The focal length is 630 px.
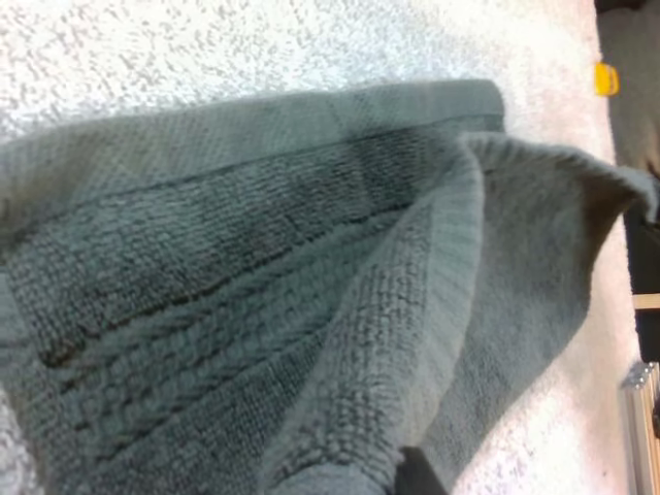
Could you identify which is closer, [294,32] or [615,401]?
[294,32]

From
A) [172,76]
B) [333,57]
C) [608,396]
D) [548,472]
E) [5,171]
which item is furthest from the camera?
[608,396]

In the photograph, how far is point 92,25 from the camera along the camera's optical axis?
126 mm

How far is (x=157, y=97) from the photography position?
0.138 metres

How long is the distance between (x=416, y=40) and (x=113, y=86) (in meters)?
0.141

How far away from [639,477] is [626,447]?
0.112ft

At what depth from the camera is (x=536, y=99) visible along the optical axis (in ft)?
1.161

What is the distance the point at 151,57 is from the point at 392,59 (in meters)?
0.107

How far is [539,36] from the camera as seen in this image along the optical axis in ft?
1.194

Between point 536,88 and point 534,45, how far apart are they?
0.025 meters

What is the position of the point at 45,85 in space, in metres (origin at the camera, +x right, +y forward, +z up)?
(-0.056, 0.118, 0.032)

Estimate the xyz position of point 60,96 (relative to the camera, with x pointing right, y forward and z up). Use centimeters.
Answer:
(-5.4, 12.1, 3.1)

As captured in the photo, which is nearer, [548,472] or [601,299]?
[548,472]

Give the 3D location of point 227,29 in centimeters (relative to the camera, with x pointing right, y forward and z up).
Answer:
(-2.9, 15.8, 5.7)

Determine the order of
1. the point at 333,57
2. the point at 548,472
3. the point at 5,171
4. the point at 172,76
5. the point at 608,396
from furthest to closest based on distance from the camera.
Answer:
the point at 608,396 → the point at 548,472 → the point at 333,57 → the point at 172,76 → the point at 5,171

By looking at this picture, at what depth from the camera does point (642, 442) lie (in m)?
0.460

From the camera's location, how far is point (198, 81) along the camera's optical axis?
0.489 feet

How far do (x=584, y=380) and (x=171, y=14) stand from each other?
0.322m

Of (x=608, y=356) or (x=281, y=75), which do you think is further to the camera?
(x=608, y=356)

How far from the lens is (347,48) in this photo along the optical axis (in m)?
0.201

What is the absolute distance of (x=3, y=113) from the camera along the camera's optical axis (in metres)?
0.111

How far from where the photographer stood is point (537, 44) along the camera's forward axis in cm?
36.0

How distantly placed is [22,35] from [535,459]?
0.279 meters
